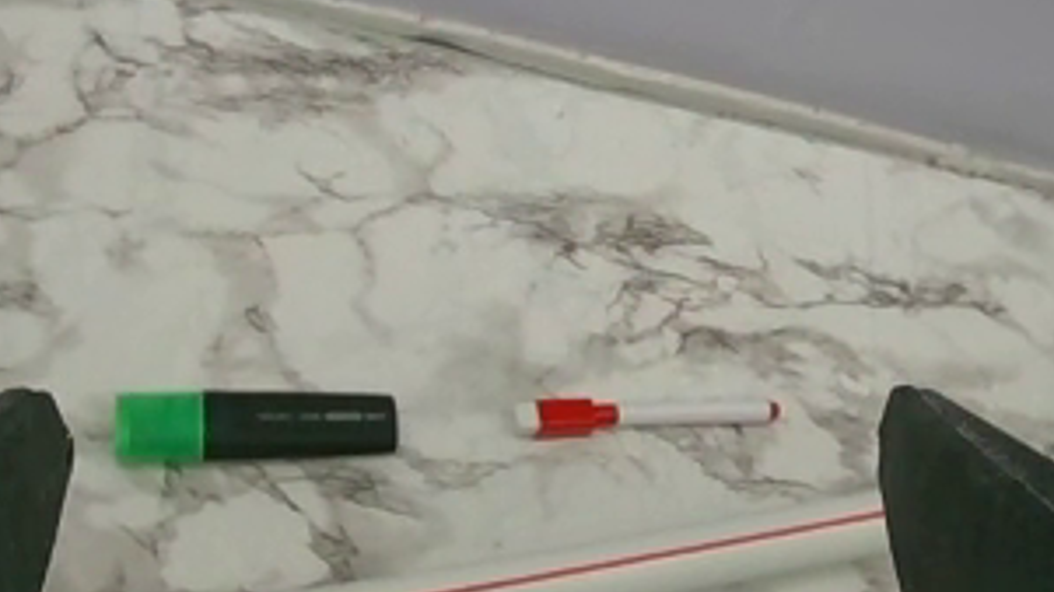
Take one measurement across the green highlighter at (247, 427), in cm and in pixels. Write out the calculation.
True span: about 10.3 cm
Edge pixels: (117, 427), (397, 427)
Span in the image = 397 - 117 = 280 px
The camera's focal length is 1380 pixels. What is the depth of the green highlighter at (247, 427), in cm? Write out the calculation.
Depth = focal length * true span / span in the image = 1380 * 10.3 / 280 = 50.8 cm
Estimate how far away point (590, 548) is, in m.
0.51
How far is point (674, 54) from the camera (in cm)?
65.4
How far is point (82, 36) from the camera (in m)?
0.60
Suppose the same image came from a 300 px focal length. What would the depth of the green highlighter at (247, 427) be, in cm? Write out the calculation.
Depth = focal length * true span / span in the image = 300 * 10.3 / 280 = 11.0 cm
